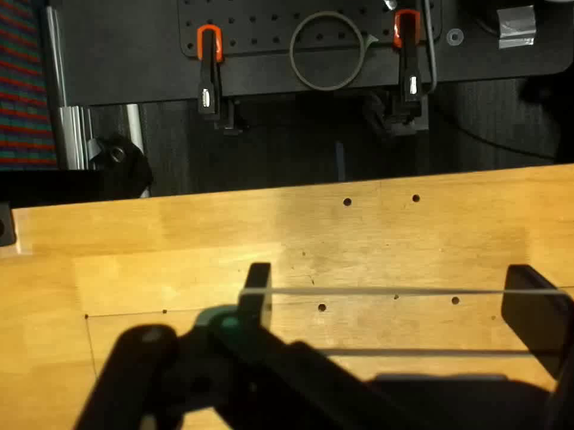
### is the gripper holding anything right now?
no, there doesn't seem to be any object held between its black fingers.

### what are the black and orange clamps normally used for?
holding things firmly in place

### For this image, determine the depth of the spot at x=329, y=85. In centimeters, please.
Roughly 53.6 cm.

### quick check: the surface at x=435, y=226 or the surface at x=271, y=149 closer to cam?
The surface at x=435, y=226.

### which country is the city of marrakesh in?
marrakesh is in morocco.

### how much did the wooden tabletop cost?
i can't tell what the wooden tabletop cost from a photo.

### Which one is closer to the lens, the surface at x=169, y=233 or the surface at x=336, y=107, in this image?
The surface at x=169, y=233.

